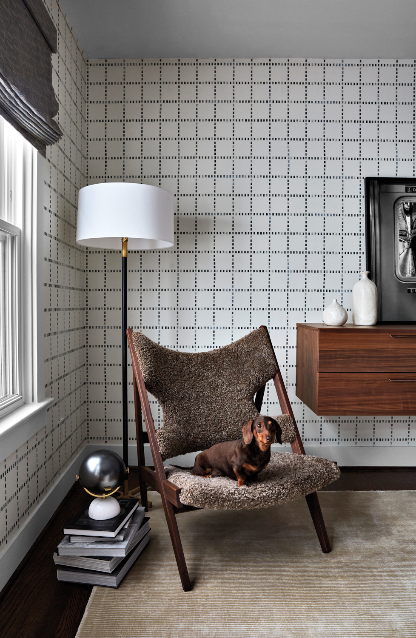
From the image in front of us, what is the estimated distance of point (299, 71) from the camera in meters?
2.56

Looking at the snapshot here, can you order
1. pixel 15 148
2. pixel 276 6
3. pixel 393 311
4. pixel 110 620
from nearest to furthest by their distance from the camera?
1. pixel 110 620
2. pixel 15 148
3. pixel 276 6
4. pixel 393 311

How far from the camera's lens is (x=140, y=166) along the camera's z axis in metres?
2.56

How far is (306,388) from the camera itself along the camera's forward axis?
231 centimetres

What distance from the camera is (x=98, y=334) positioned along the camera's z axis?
2.57 metres

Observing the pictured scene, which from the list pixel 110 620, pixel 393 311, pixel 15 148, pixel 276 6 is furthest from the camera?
pixel 393 311

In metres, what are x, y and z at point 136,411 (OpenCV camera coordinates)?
(-0.35, 0.46, 2.03)

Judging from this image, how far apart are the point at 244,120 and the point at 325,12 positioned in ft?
2.21

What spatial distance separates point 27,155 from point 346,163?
1862mm

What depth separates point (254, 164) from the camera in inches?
101

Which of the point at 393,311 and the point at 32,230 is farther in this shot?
the point at 393,311

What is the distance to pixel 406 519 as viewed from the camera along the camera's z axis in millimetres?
1938

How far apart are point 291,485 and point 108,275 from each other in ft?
5.51

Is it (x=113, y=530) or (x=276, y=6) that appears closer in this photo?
(x=113, y=530)

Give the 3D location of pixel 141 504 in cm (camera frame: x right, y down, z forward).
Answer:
(-31, 88, 196)

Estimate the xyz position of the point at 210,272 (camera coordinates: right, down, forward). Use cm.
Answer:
(1, -29, 257)

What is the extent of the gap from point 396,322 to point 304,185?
3.32 feet

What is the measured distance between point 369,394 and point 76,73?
2385mm

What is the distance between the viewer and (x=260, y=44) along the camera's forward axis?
7.91ft

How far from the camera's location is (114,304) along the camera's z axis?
2574 mm

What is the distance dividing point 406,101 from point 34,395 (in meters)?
2.73

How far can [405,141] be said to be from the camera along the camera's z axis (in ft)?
8.50

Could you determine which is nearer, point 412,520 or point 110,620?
point 110,620
